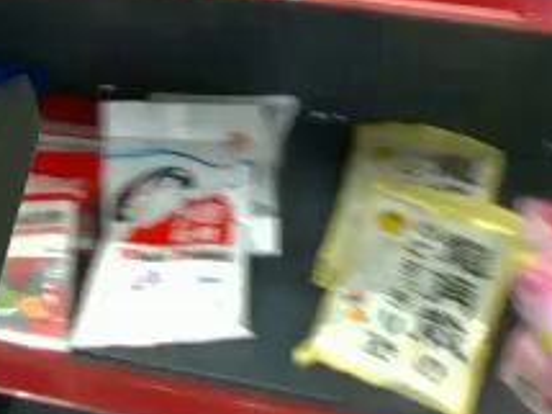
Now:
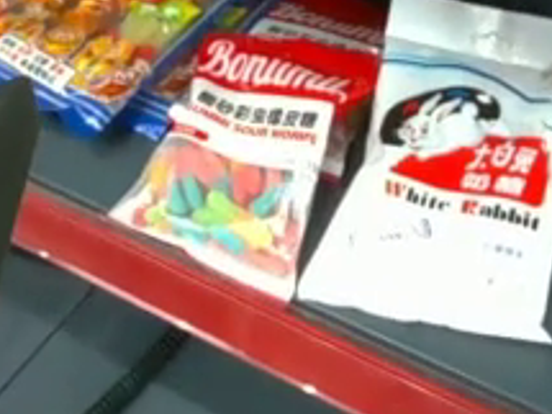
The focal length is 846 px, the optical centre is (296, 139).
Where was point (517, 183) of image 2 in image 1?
[211, 231]
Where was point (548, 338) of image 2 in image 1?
[249, 332]
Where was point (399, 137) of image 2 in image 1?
[123, 214]
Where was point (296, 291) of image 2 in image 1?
[72, 343]
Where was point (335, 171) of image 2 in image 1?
[87, 246]
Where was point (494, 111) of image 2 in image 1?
[189, 181]
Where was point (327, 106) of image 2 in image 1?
[68, 203]
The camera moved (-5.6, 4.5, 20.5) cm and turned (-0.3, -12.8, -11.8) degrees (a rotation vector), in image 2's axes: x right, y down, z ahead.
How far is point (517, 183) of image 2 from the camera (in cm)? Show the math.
Same point in image 1: (211, 231)
Lens distortion: small
With the camera's turn undone = (211, 231) rotated by (0.3, 12.8, 11.8) degrees = (383, 227)
Disparity in x = 383 - 517 = -134 px
Pixels from centre = 383 - 296 = 87 px
Depth = (focal length × move right - pixels from centre × move ahead) / disparity = (846 × (-5.6) - 87 × 20.5) / (-134) = (-4737.6 - 1783.5) / (-134) = -6521.1 / (-134) = 48.7 cm
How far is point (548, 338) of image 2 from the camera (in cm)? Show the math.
Same point in image 1: (249, 332)
Lens distortion: small
With the camera's turn undone = (249, 332) rotated by (0.3, 12.8, 11.8) degrees = (399, 335)
Disparity in x = 399 - 548 = -149 px
Pixels from centre = 399 - 296 = 103 px
Depth = (focal length × move right - pixels from centre × move ahead) / disparity = (846 × (-5.6) - 103 × 20.5) / (-149) = (-4737.6 - 2111.5) / (-149) = -6849.1 / (-149) = 46.0 cm
